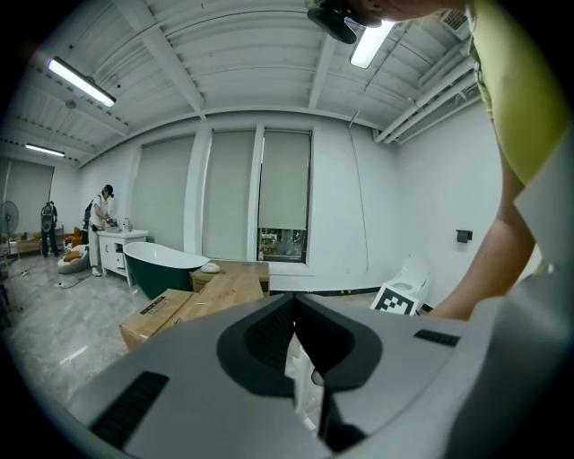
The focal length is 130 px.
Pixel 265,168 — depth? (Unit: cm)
191.7 centimeters.
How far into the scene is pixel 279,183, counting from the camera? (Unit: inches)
Somewhere near 76.5 inches.
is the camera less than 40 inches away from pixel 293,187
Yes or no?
no
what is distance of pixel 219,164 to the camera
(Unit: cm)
Somewhere near 184.4 centimeters.
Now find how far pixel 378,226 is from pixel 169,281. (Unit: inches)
Straight line: 113.1 inches.
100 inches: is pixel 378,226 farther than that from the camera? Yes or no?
no
